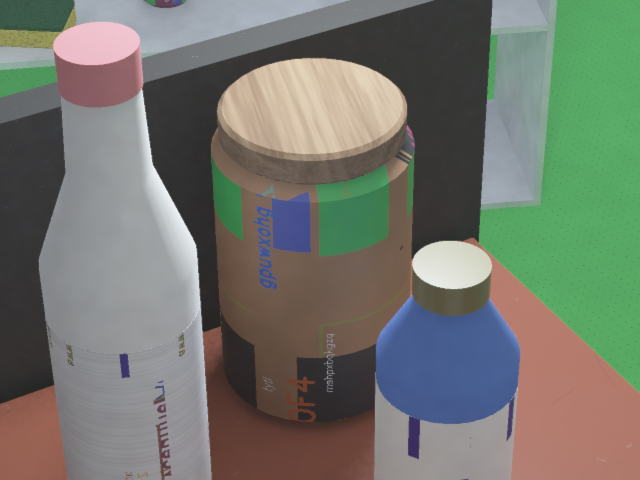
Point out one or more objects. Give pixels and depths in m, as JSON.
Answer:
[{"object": "jar", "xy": [310, 233], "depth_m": 0.701}]

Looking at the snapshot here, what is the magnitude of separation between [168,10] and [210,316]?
1201 mm

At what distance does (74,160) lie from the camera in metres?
0.605

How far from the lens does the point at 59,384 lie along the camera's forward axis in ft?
2.169

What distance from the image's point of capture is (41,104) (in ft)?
2.391

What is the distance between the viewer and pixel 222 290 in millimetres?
755

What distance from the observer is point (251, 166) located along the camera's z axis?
69.6 cm

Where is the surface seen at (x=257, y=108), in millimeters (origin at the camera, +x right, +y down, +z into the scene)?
(-26, -55, 712)

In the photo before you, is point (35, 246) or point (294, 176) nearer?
point (294, 176)

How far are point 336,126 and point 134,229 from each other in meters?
0.121

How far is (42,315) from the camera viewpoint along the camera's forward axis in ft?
2.569

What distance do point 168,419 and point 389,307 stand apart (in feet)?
0.421

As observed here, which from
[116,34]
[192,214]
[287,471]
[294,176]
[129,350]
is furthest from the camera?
[192,214]

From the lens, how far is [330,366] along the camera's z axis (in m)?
0.744

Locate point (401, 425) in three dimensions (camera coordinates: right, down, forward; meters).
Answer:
(0.032, 0.072, 0.660)

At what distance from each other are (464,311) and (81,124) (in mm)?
159

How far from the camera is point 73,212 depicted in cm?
61.5

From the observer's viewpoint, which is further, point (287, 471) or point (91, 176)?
point (287, 471)
